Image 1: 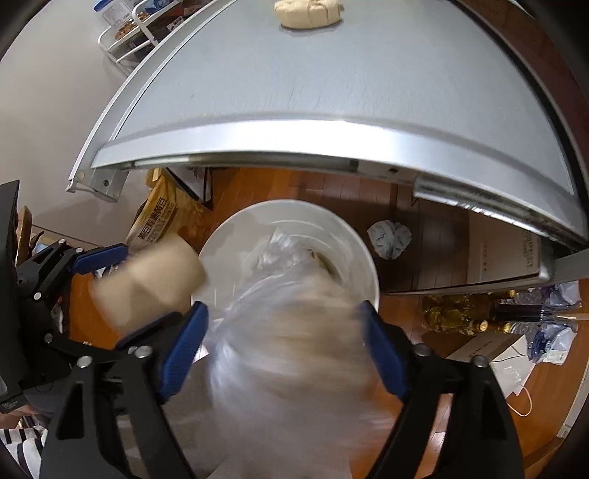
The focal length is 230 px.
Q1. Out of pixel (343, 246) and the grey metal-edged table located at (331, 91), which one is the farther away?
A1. Pixel (343, 246), by depth.

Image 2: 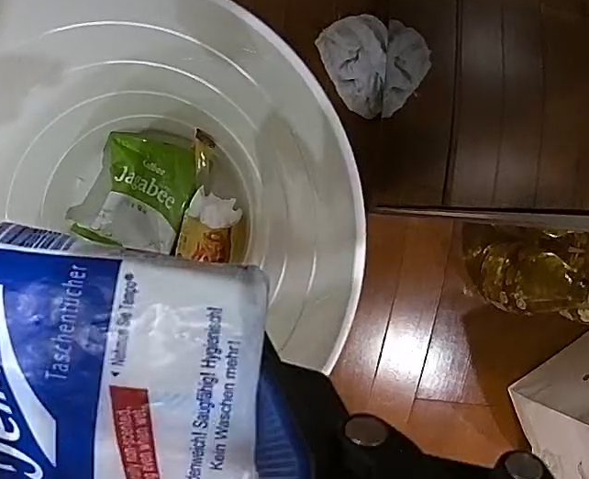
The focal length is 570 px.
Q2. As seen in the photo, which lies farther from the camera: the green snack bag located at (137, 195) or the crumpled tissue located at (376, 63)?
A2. My answer is the crumpled tissue.

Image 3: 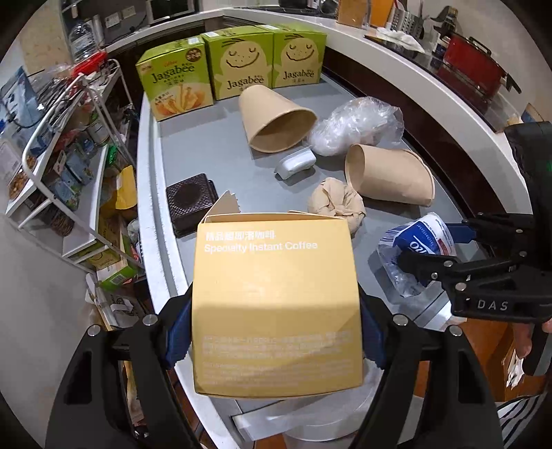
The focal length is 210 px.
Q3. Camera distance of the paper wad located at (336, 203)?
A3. About 19.1 centimetres from the camera.

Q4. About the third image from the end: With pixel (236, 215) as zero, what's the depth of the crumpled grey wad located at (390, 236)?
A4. It's 37.8 centimetres farther away.

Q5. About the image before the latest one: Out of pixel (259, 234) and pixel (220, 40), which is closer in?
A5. I'd say pixel (220, 40).

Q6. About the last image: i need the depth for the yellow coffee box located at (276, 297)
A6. 8.5 centimetres or so.

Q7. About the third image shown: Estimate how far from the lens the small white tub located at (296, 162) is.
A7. 20.7 centimetres.

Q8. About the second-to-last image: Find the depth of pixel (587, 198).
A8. About 24.0 centimetres.

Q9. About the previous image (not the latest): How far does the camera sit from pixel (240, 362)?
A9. Estimated at 9.8 centimetres.

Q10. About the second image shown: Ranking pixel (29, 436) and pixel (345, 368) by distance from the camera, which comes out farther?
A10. Pixel (345, 368), I'd say.

